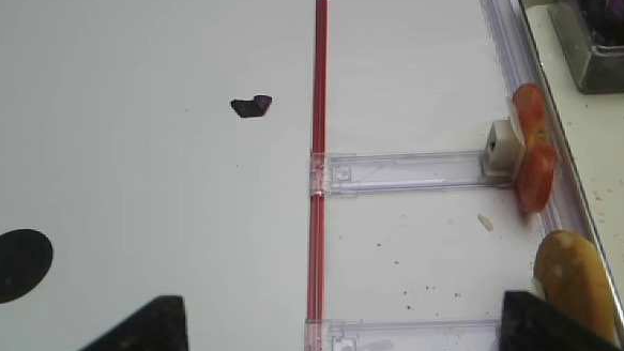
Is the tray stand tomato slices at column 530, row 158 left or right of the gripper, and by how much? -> 12.7 centimetres right
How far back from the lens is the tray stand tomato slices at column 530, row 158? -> About 34.9 centimetres
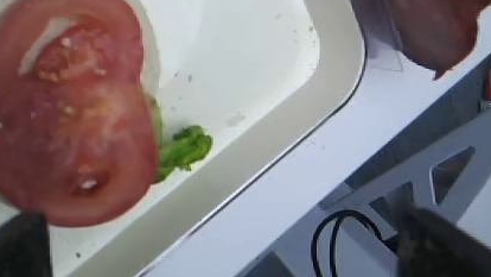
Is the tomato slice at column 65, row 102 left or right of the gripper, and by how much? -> 5.8 centimetres left
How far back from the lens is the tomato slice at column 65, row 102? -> About 21.6 centimetres
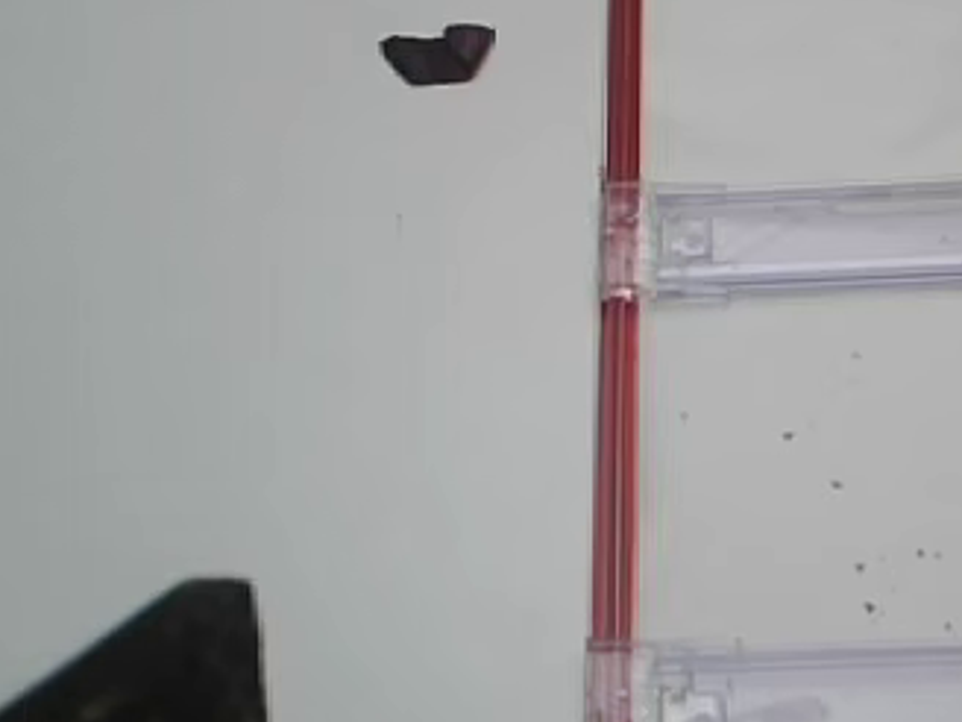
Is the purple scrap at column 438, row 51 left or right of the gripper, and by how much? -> 7.5 centimetres left
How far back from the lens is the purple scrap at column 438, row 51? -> About 45.7 centimetres
